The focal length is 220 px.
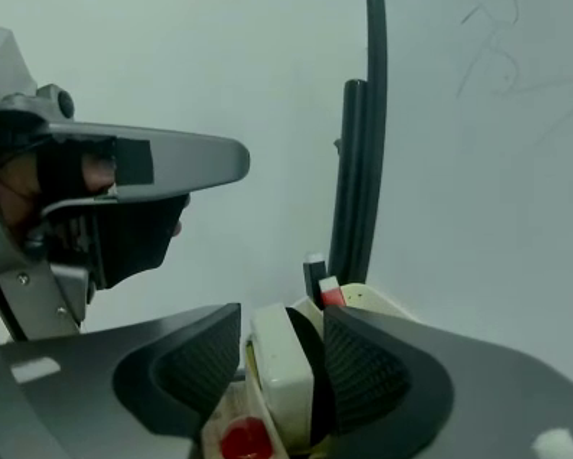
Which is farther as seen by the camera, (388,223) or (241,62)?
(241,62)

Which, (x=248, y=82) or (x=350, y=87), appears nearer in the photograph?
(x=350, y=87)

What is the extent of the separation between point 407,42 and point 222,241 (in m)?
0.729

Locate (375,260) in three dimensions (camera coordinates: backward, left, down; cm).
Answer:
(-17.3, -7.3, 2.7)

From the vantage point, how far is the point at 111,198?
0.265ft

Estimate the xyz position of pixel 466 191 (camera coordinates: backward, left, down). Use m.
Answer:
(-0.099, -0.100, -0.019)

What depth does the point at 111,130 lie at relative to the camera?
7.2 cm

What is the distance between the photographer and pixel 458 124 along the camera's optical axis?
9.5 centimetres

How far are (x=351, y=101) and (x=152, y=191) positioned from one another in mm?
158

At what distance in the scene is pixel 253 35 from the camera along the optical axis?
579 mm

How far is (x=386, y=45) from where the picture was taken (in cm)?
12.4

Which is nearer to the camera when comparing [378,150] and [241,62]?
[378,150]

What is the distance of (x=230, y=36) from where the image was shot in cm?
55.9

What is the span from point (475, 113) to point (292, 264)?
2.639ft

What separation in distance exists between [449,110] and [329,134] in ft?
2.405

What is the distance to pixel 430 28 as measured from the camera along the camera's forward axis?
8.9 centimetres

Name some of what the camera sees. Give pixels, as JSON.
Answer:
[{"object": "eraser", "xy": [277, 377]}]

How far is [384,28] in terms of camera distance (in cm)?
11.9
